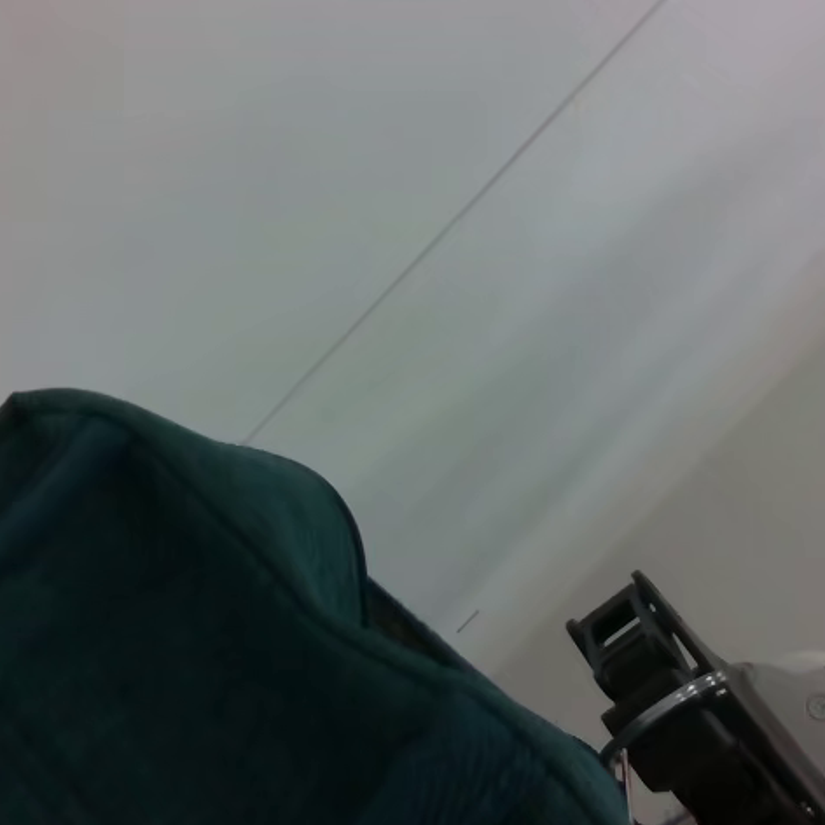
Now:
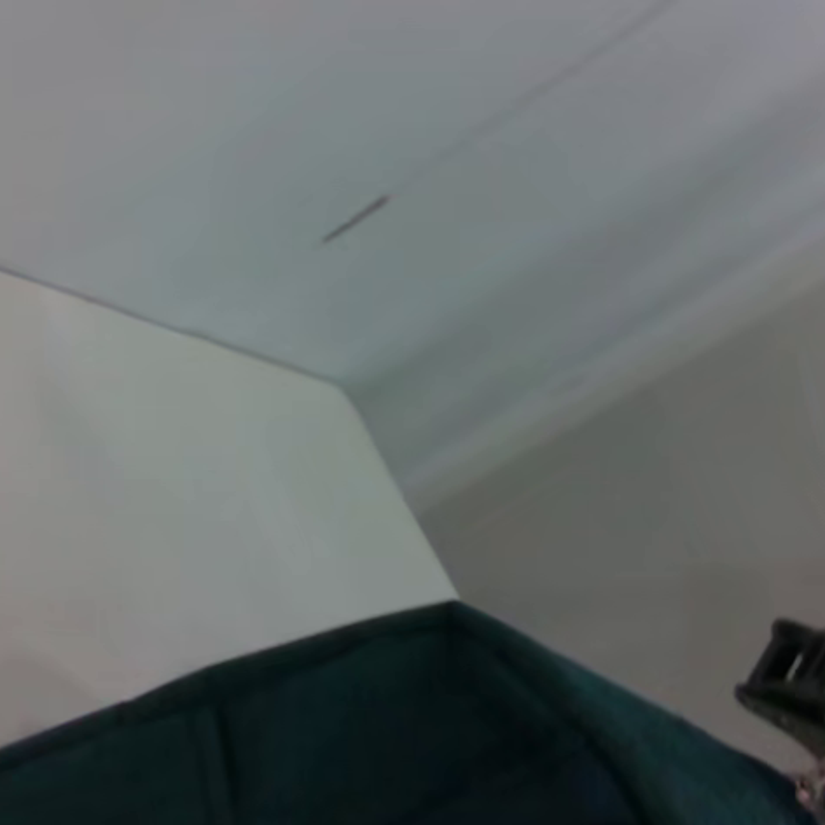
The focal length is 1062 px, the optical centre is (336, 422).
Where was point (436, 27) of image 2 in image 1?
[248, 299]
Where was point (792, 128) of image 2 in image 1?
[568, 348]
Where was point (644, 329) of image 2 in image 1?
[520, 554]
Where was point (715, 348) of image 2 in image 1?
[598, 570]
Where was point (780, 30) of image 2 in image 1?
[520, 270]
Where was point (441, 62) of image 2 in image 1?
[260, 326]
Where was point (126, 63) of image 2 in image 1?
[17, 356]
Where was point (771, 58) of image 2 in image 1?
[523, 292]
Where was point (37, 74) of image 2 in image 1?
out of view
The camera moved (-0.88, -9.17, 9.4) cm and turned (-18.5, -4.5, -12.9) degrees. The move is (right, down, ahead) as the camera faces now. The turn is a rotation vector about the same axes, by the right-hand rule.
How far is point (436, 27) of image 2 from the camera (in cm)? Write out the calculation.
Match in image 1: (248, 299)
Lens distortion: small
Corrected for the turn = (248, 299) rotated by (18.5, 4.5, 12.9) degrees = (401, -81)
Disparity in y = -81 - 27 = -108 px
Pixels from centre = -81 - 422 = -503 px
Depth = (focal length × move down - pixels from centre × move ahead) / disparity = (1062 × (-9.17) - (-503) × 9.4) / (-108) = (-9738.54 - (-4728.2)) / (-108) = -5010.34 / (-108) = 46.4 cm
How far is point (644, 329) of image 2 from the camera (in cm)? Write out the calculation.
Match in image 1: (520, 554)
Lens distortion: small
Corrected for the turn = (520, 554) rotated by (18.5, 4.5, 12.9) degrees = (613, 259)
Disparity in y = 259 - 329 = -70 px
Pixels from centre = 259 - 422 = -163 px
Depth = (focal length × move down - pixels from centre × move ahead) / disparity = (1062 × (-9.17) - (-163) × 9.4) / (-70) = (-9738.54 - (-1532.2)) / (-70) = -8206.34 / (-70) = 117.2 cm
